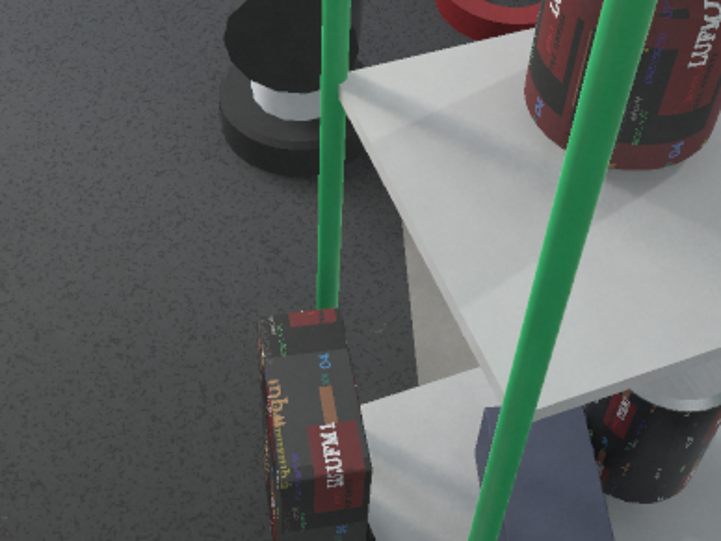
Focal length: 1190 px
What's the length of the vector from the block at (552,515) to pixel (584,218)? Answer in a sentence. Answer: The distance separating the block at (552,515) and pixel (584,218) is roughly 34.3 cm.
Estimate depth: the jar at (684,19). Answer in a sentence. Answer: Along the camera's viewing axis, the jar at (684,19) is 39.5 cm out.
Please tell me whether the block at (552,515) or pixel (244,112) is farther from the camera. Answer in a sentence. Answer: Comparing pixel (244,112) and the block at (552,515), the more distant object is pixel (244,112).
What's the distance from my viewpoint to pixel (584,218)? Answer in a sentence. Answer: Pixel (584,218) is at a depth of 30.5 cm.
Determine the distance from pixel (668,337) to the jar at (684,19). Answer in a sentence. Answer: Pixel (668,337) and the jar at (684,19) are 10.9 cm apart.
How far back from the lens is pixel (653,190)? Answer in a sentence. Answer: Measured from the camera, pixel (653,190) is 45.7 cm away.
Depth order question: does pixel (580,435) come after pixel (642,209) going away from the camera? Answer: yes
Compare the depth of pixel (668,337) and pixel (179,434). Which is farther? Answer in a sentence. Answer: Ranking pixel (668,337) and pixel (179,434) by depth, the farther comes out as pixel (179,434).
